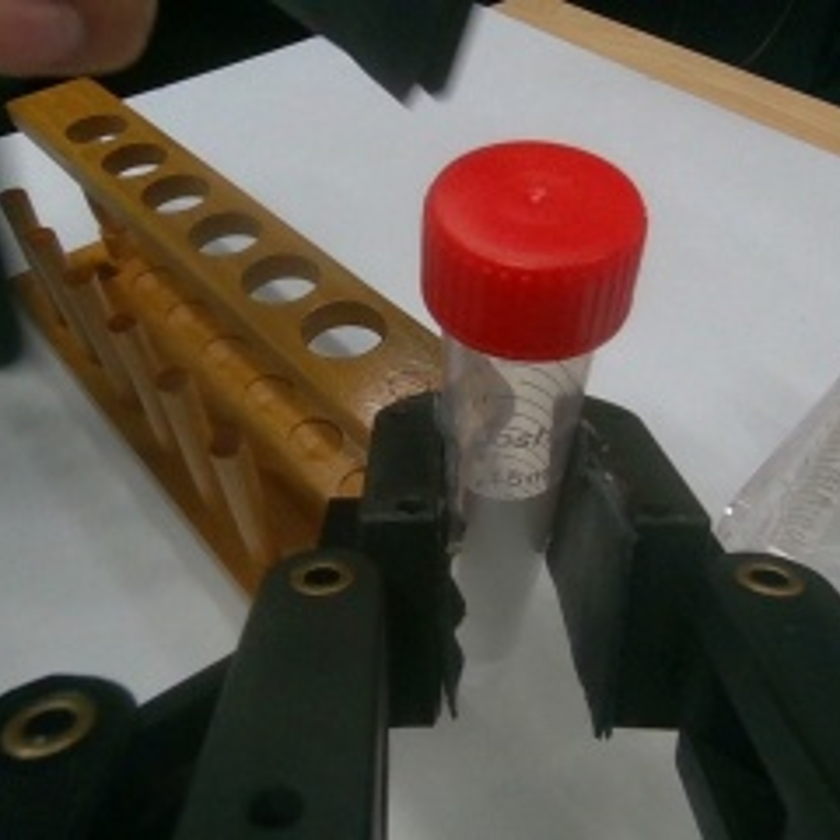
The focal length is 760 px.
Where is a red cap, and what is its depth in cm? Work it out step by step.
Position in the image: (533, 215)
Opposite edges: (426, 245), (639, 256)
Span in pixels = √((639 − 426)² + (256 − 245)²) = 213 px
True span ≈ 1.6 cm
Depth = focal length × true span / span in pixels = 760 × 1.6 / 213 = 5.7 cm
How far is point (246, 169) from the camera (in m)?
0.420
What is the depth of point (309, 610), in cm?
6.5
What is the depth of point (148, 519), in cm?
26.6
